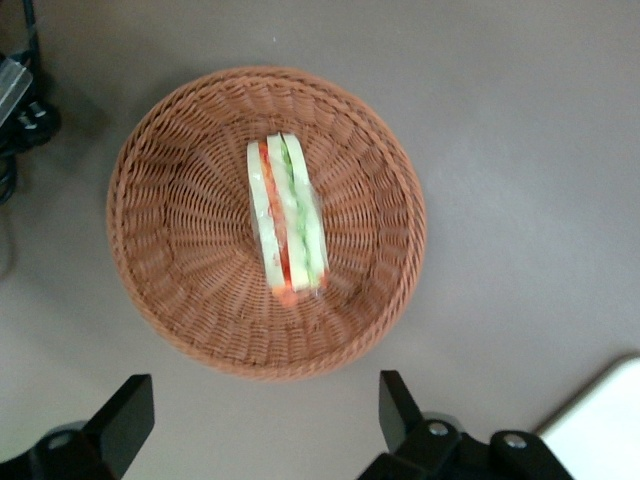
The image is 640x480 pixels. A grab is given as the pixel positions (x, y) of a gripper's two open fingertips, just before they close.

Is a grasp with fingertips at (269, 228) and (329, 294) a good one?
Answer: No

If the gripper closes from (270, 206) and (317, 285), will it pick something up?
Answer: No

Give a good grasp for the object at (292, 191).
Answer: [[252, 262], [338, 231]]

